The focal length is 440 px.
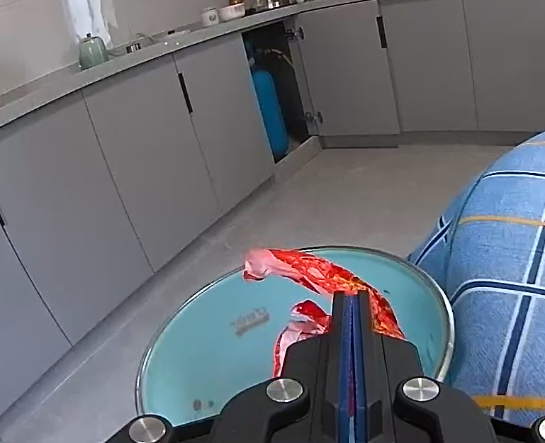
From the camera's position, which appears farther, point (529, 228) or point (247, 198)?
point (247, 198)

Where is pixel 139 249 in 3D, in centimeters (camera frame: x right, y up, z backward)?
(-44.8, -9.4, -141.7)

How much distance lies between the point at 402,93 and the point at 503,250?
1810 mm

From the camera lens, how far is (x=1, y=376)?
1009 mm

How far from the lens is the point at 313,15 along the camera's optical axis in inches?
75.97

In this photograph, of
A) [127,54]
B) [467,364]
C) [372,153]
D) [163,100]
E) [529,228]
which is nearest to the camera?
[467,364]

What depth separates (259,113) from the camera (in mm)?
1862

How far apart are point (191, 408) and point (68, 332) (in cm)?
104.9

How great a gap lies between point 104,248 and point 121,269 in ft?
0.316

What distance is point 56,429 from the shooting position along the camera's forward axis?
3.382 ft

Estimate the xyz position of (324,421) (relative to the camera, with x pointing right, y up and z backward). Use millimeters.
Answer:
(9, -38, -77)

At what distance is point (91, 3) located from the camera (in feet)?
5.524

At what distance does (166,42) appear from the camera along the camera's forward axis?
1379 millimetres

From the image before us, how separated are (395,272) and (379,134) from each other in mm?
1884

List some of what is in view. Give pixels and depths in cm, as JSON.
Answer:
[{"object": "red foil wrapper", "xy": [318, 271], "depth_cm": 15.1}, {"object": "light-blue bin", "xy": [178, 346], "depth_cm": 34.0}]

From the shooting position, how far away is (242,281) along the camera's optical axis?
37.9cm

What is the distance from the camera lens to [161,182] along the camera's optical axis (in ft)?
4.826

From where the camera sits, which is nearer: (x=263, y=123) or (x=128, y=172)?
(x=128, y=172)
